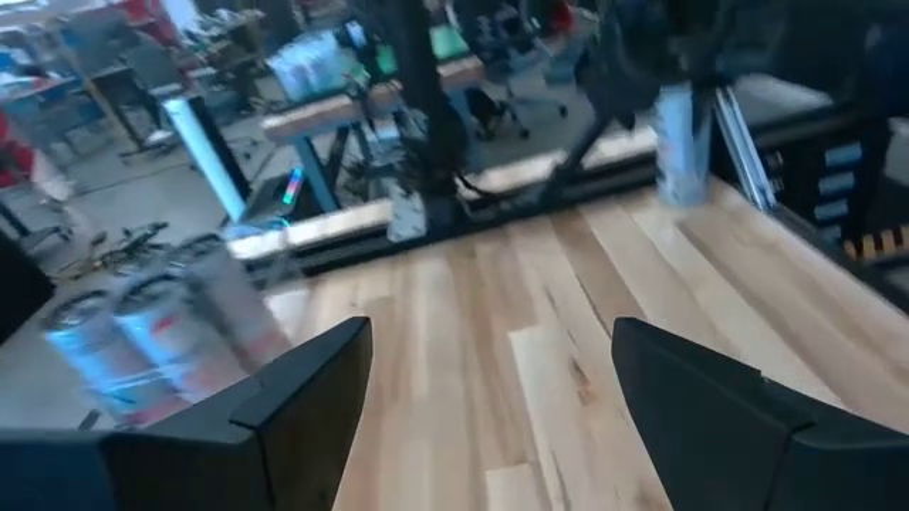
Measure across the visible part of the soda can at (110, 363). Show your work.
Real size ≈ 12.9 cm
Edge pixels: (67, 301), (147, 416)
Size in the image = √((147 − 67)² + (416 − 301)²) = 140 px
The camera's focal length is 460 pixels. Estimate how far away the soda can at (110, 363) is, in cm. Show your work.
Distance from the camera = focal length × real size / size in the image = 460 × 12.9 / 140 = 42.4 cm
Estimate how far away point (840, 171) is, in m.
0.63
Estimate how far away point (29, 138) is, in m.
3.79
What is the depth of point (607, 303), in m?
0.47
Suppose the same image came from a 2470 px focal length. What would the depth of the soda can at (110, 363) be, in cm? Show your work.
Distance from the camera = focal length × real size / size in the image = 2470 × 12.9 / 140 = 227.6 cm
